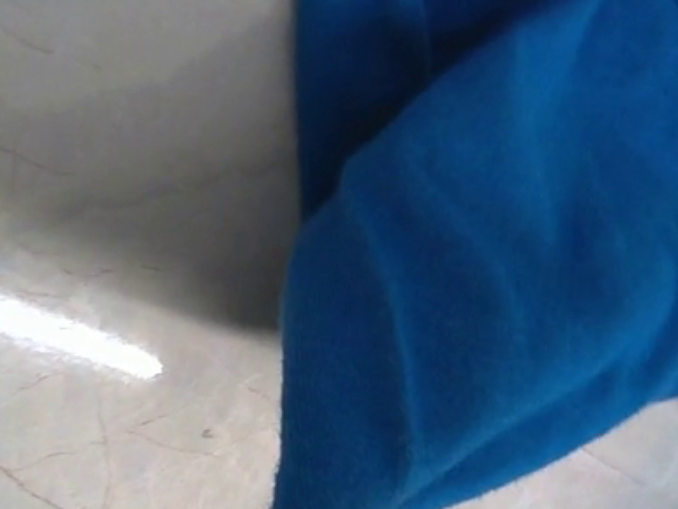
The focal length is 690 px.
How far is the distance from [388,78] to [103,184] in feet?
0.206

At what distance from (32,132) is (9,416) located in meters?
0.058

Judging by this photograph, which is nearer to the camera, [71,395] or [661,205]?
[71,395]

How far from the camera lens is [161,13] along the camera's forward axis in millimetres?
118

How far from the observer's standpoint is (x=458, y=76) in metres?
0.150

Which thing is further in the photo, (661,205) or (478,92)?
(661,205)

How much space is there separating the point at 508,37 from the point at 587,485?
243 mm

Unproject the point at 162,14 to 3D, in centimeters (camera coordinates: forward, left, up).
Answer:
(11.9, 3.0, 4.1)

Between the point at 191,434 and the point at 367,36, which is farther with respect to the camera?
the point at 191,434

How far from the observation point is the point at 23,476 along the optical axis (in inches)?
5.45

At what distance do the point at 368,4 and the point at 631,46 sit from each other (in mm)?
94

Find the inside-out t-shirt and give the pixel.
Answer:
[523, 247]

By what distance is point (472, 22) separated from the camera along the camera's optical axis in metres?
0.157

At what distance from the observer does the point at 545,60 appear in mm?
168

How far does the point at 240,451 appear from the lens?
0.176 meters

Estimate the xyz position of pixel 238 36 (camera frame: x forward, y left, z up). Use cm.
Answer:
(12.9, 1.9, 4.0)

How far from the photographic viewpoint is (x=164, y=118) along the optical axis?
12.7 centimetres

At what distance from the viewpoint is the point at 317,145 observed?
0.486ft
